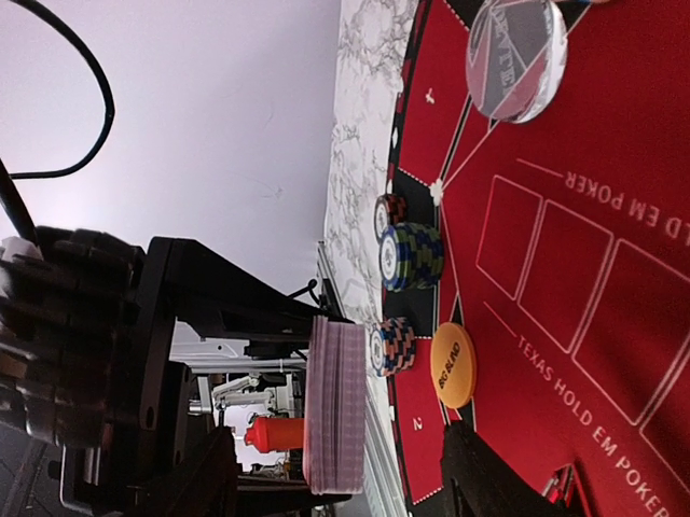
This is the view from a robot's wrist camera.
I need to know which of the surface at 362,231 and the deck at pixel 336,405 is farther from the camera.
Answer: The surface at 362,231.
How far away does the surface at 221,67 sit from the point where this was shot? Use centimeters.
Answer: 54.7 centimeters.
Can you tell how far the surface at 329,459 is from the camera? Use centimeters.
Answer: 11.1 centimeters.
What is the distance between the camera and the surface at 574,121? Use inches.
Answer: 4.1 inches.
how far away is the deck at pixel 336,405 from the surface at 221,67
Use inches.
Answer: 23.4 inches.
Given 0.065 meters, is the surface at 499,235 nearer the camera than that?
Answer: No.
